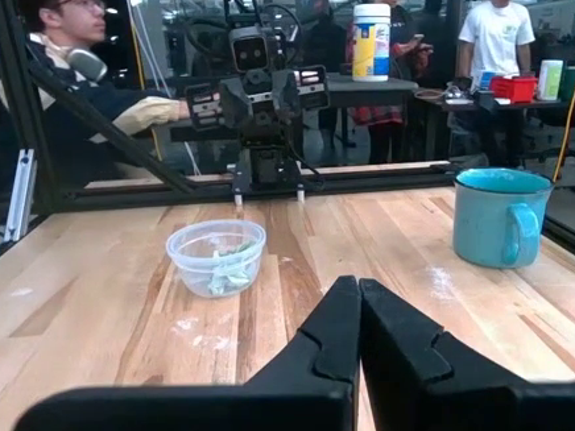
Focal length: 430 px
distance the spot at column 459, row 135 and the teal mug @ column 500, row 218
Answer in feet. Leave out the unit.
8.8
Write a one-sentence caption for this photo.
A robot gripper reaches over a wooden table holding a clear plastic bowl and a teal mug, with people and equipment in the background.
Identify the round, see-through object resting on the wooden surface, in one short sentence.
It is a clear plastic bowl or food container with something pale inside.
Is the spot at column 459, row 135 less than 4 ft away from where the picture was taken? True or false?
False.
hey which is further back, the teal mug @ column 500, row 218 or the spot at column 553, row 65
spot at column 553, row 65
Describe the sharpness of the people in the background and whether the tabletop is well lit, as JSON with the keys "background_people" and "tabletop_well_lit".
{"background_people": "slightly blurry", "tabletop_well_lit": true}
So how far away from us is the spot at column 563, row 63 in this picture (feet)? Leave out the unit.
7.9
